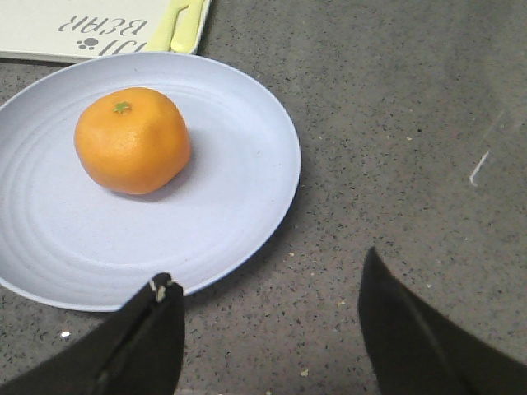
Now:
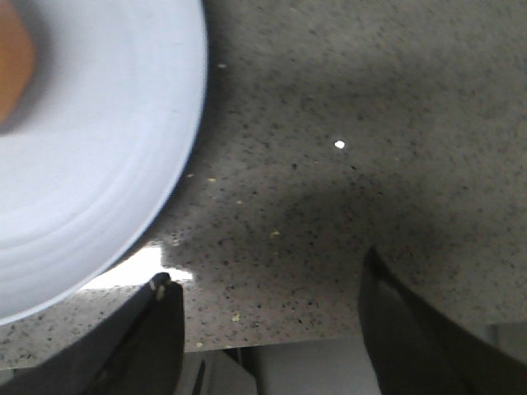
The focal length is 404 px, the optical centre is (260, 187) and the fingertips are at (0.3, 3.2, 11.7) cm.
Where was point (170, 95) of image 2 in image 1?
[271, 190]
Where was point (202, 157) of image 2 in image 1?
[286, 239]
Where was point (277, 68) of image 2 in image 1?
[342, 191]
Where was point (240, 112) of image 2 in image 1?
[314, 213]
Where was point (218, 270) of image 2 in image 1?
[292, 326]
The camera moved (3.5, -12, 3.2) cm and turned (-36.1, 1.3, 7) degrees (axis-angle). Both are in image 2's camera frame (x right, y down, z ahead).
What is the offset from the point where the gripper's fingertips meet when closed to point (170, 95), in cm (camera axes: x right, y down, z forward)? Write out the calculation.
Match in image 1: (271, 190)
Lens distortion: small
Corrected for the turn = (271, 190) rotated by (36.1, -1.3, -7) degrees = (245, -103)
Parallax in y = -103 - 95 = -198 px
Pixels from centre = -103 - 187 = -290 px
Depth = (focal length × move down - pixels from centre × move ahead) / parallax = (404 × (-12) - (-290) × 3.2) / (-198) = (-4848 - (-928)) / (-198) = -3920 / (-198) = 19.8 cm
Right of the camera = (x - centre x) × depth / focal length = (170 - 260) × 19.8 / 404 = -4.4 cm
Down from the camera = (y - centre y) × depth / focal length = (95 - 187) × 19.8 / 404 = -4.5 cm
From the fingertips = (right, down, depth) - fingertips = (-4.4, -4.5, 19.8) - (0.3, 3.2, 11.7) = (-4.7, -7.7, 8.1) cm
If I closed now, would that point be between the fingertips? no
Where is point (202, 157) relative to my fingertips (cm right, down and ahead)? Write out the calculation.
Match in image 1: (286, 239)
Lens distortion: small
Corrected for the turn = (286, 239) rotated by (36.1, -1.3, -7) degrees = (269, -38)
Parallax in y = -38 - 157 = -195 px
Pixels from centre = -38 - 187 = -225 px
Depth = (focal length × move down - pixels from centre × move ahead) / parallax = (404 × (-12) - (-225) × 3.2) / (-195) = (-4848 - (-720)) / (-195) = -4128 / (-195) = 21.2 cm
Right of the camera = (x - centre x) × depth / focal length = (202 - 260) × 21.2 / 404 = -3.0 cm
Down from the camera = (y - centre y) × depth / focal length = (157 - 187) × 21.2 / 404 = -1.6 cm
From the fingertips = (right, down, depth) - fingertips = (-3.0, -1.6, 21.2) - (0.3, 3.2, 11.7) = (-3.3, -4.8, 9.5) cm
If I closed now, would that point be between the fingertips? no
